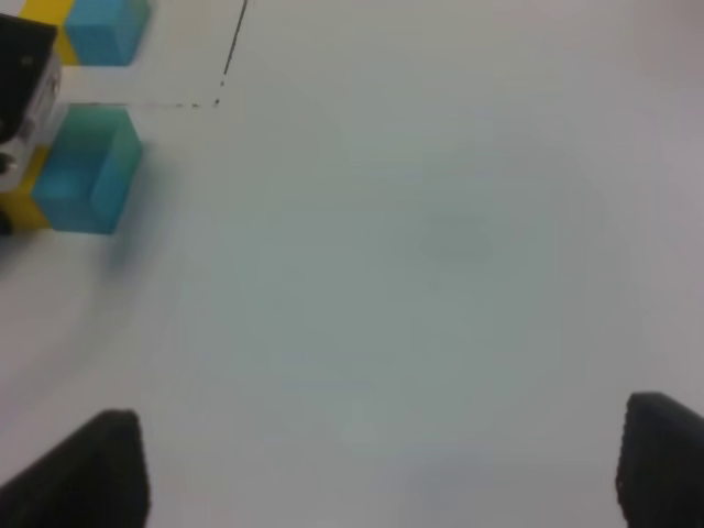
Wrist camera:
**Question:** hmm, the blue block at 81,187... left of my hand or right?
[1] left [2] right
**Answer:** 1

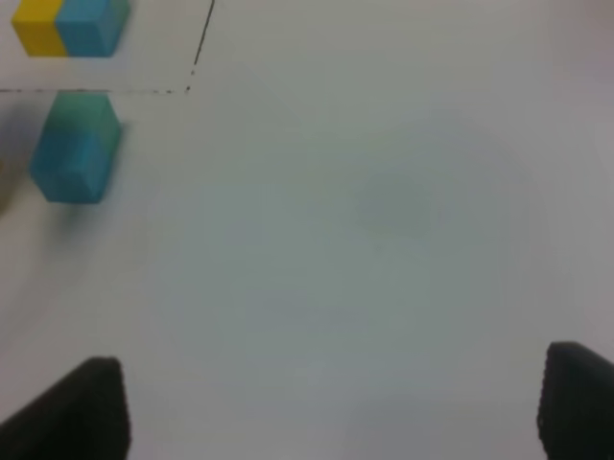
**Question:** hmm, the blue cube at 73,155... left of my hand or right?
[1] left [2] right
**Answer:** 1

